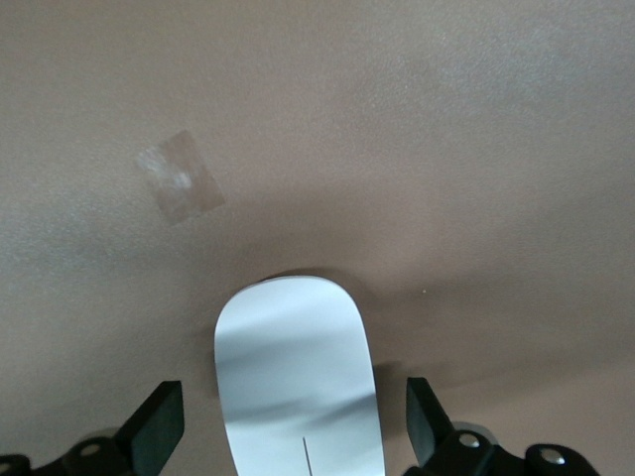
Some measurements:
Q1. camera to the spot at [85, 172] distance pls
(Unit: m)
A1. 0.144 m.

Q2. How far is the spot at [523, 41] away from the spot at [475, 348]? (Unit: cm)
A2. 12.0 cm.

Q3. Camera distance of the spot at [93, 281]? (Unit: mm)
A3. 152 mm.

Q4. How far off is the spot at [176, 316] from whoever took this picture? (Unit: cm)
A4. 15.5 cm.

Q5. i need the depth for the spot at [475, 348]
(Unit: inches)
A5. 6.3 in.

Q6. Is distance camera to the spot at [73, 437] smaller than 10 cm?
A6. No.

